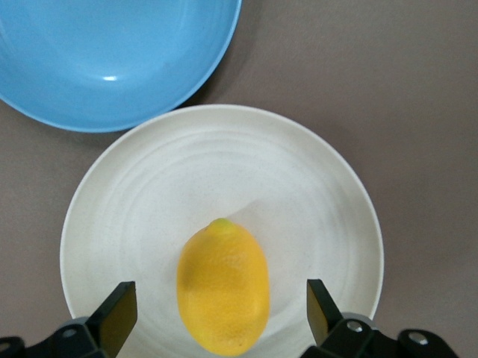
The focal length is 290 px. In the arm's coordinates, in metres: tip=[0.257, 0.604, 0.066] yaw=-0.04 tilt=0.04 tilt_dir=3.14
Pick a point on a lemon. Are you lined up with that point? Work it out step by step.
Lemon: pixel (223, 288)
Spot straight below the gripper: (223, 276)
Gap right in the image ≈ 0.000 m
Gap up in the image ≈ -0.007 m
Image right, in the arm's axes = (cos(yaw), sin(yaw)) = (cos(-0.04), sin(-0.04)) = (0.999, -0.040)
Image up, in the arm's axes = (-sin(yaw), cos(yaw)) = (0.040, 0.999)
Move = gap right * image right + gap up * image up = 0.000 * (0.999, -0.040) + (-0.007) * (0.040, 0.999) = (0.000, -0.007) m
Goal = tip + move = (0.257, 0.604) + (0.000, -0.007) = (0.257, 0.597) m
Distance to move = sqrt(0.000^2 + (-0.007)^2) = 0.007 m
Lined up (within 0.02 m)? 0.007 < 0.02, so yes
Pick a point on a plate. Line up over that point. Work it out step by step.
Plate: pixel (149, 202)
Spot straight below the gripper: (223, 276)
Gap right in the image ≈ -0.059 m
Gap up in the image ≈ 0.037 m
Image right, in the arm's axes = (cos(yaw), sin(yaw)) = (cos(-0.04), sin(-0.04)) = (0.999, -0.040)
Image up, in the arm's axes = (-sin(yaw), cos(yaw)) = (0.040, 0.999)
Move = gap right * image right + gap up * image up = -0.059 * (0.999, -0.040) + 0.037 * (0.040, 0.999) = (-0.057, 0.039) m
Goal = tip + move = (0.257, 0.604) + (-0.057, 0.039) = (0.200, 0.643) m
Distance to move = sqrt((-0.057)^2 + 0.039^2) = 0.069 m
Already lined up (within 0.02 m)? 0.069 >= 0.02, so no
